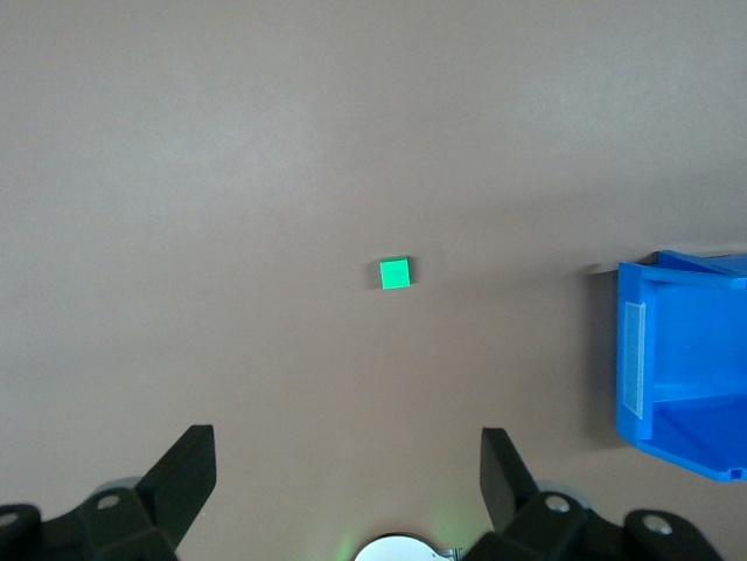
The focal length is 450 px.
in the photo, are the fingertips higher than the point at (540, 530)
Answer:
Yes.
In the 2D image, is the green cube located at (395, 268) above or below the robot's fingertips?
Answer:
Above.
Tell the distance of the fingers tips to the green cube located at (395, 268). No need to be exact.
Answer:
17 inches.
